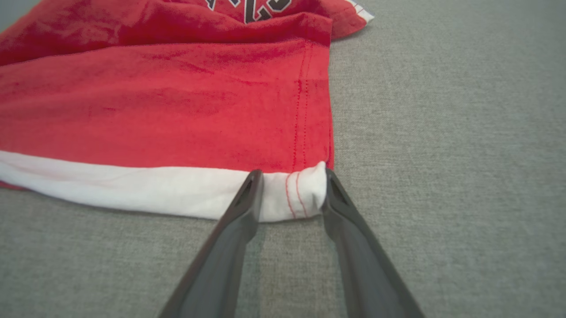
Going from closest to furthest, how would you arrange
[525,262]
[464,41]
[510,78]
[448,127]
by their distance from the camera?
[525,262] < [448,127] < [510,78] < [464,41]

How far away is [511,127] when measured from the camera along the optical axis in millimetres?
121

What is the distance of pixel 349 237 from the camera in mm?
71

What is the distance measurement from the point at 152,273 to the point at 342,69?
0.160 metres

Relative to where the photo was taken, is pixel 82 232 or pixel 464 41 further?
pixel 464 41

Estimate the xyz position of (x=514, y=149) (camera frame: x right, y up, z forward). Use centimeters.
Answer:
(12.6, 0.5, 11.3)

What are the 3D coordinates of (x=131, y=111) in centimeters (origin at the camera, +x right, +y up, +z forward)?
(-9.1, 2.8, 13.0)

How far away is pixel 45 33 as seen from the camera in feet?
0.410

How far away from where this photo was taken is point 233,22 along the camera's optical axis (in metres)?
0.138

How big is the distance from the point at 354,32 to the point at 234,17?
9.5 cm

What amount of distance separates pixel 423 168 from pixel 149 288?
0.451 ft

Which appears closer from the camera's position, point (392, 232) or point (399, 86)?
point (392, 232)

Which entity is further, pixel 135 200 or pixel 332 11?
pixel 332 11

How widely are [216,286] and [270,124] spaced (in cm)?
8.8

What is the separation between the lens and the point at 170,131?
12.6cm

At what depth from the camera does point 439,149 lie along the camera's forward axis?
0.114 m

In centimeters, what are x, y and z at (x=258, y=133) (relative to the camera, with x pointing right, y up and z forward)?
(-1.4, 1.4, 12.4)

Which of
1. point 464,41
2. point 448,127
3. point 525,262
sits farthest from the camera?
point 464,41

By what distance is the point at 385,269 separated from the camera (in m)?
0.062

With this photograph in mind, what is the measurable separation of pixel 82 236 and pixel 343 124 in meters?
0.145

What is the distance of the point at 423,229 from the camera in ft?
0.310

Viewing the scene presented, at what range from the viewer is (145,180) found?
11.1 centimetres

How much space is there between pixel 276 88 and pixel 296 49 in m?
0.038
